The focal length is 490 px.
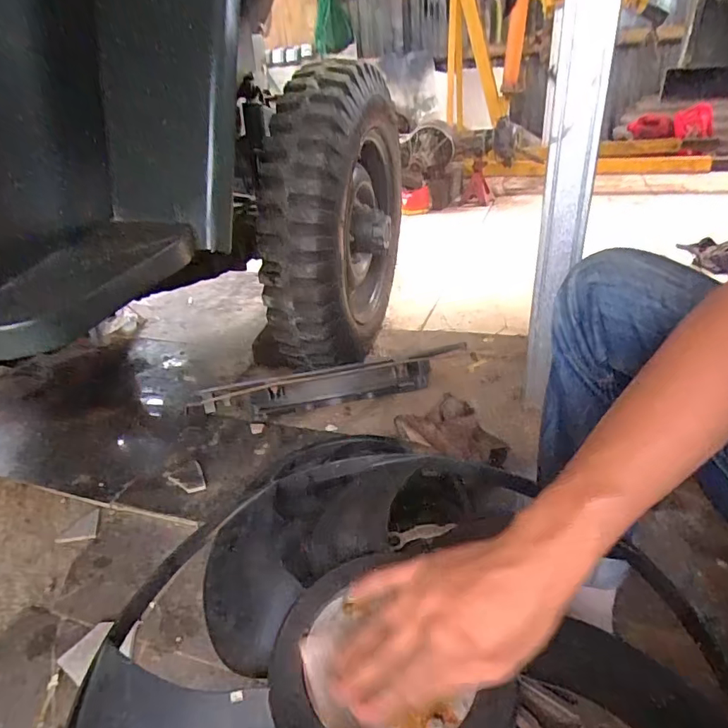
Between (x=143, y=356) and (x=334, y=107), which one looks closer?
(x=334, y=107)

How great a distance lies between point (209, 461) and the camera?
99.8 centimetres

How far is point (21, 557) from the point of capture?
83.9 cm

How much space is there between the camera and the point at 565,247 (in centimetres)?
87.0

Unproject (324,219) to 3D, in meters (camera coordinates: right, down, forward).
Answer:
(-0.071, -0.257, 0.876)

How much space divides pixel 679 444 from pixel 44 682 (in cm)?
79.4

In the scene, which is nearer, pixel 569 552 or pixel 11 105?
pixel 569 552

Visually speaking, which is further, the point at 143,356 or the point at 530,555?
the point at 143,356

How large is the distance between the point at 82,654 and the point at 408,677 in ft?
1.898

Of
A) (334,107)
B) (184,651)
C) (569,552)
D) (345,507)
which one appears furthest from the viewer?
(334,107)

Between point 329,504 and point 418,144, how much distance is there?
231.8 cm

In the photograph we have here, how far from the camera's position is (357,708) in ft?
1.045

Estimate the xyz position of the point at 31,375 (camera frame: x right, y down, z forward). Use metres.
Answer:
(-0.814, 0.028, 1.210)

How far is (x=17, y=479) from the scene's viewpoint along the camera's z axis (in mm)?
997

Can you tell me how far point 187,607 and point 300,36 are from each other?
2.670m

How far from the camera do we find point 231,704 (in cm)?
34.1

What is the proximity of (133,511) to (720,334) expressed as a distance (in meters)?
0.920

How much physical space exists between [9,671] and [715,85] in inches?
81.21

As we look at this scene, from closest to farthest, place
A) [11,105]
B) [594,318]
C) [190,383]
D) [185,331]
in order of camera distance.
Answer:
1. [594,318]
2. [11,105]
3. [190,383]
4. [185,331]

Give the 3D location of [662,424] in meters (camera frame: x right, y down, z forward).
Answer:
(0.196, 0.040, 0.325)

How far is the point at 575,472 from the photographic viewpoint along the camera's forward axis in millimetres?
331

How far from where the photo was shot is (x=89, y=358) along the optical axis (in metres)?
1.271

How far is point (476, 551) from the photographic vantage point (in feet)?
1.084
